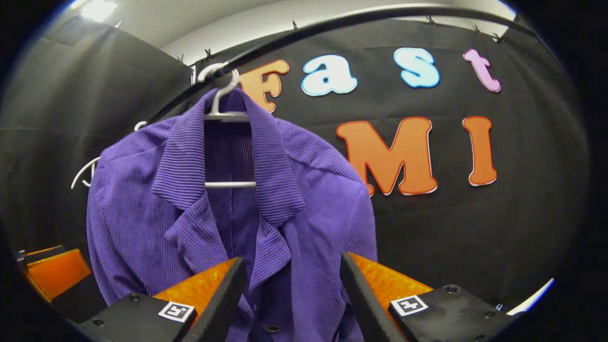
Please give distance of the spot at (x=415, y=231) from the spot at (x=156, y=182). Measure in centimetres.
Around 82.8cm, point to point.
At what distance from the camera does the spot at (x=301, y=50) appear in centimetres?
Approximately 84.9cm.
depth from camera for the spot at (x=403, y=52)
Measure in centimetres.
That's 71.2cm.
